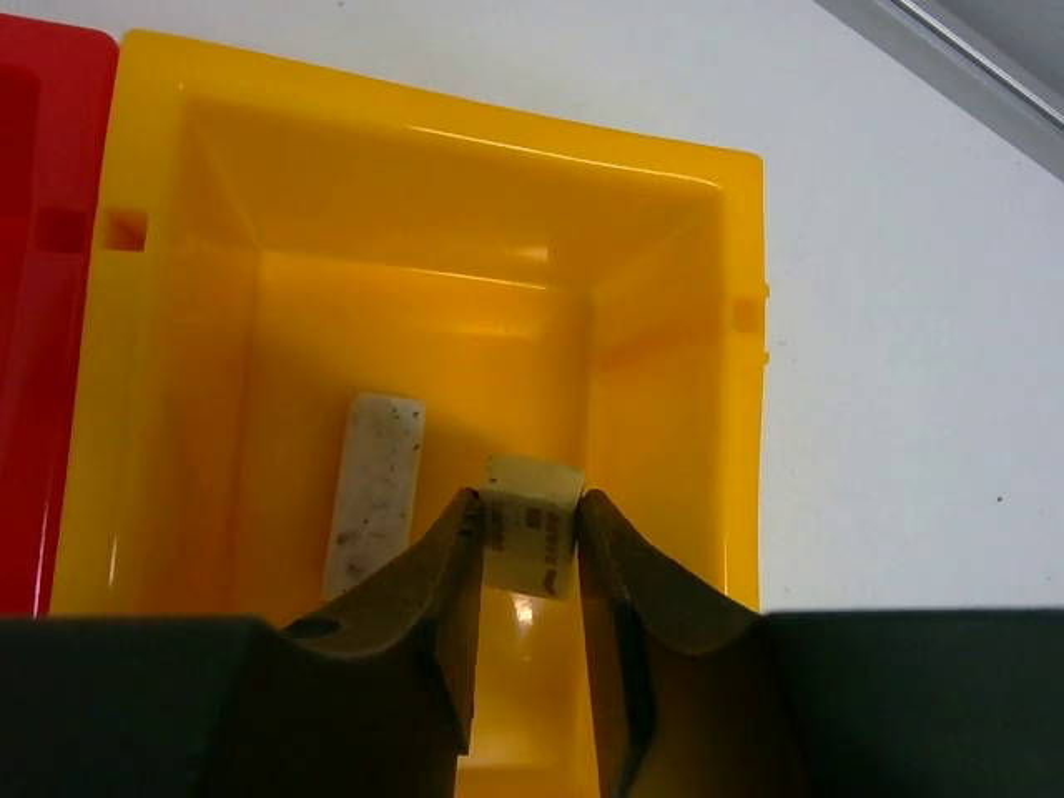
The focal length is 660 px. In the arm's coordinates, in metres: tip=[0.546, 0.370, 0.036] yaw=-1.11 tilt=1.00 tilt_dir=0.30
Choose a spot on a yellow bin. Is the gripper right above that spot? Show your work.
Yellow bin: at (320, 236)
Spot straight below the gripper: (531, 506)
Gap right in the picture ≈ -0.050 m
Gap up in the picture ≈ 0.066 m
Picture right, in the arm's axes = (cos(yaw), sin(yaw)) = (cos(-1.11), sin(-1.11)) = (0.445, -0.896)
Picture up, in the arm's axes = (-sin(yaw), cos(yaw)) = (0.896, 0.445)
Move = gap right * picture right + gap up * picture up = -0.050 * (0.445, -0.896) + 0.066 * (0.896, 0.445) = (0.037, 0.074) m
Goal = tip + move = (0.546, 0.370) + (0.037, 0.074) = (0.583, 0.444) m
Distance to move = sqrt(0.037^2 + 0.074^2) = 0.083 m
Lined up (within 0.02 m)? 0.083 >= 0.02, so no
